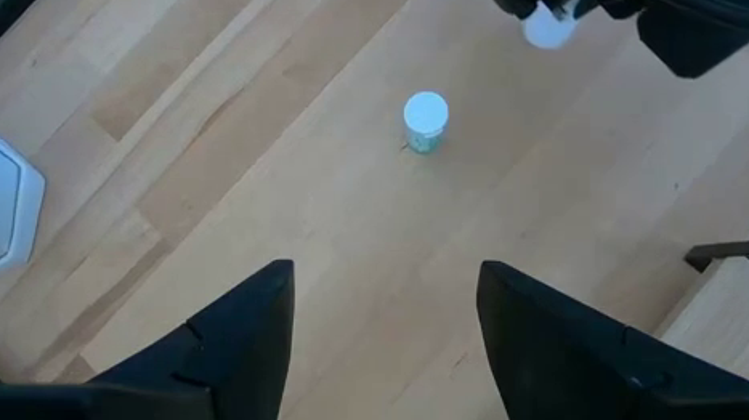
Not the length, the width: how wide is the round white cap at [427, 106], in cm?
2.6 cm

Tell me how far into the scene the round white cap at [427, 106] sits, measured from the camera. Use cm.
31.6 cm

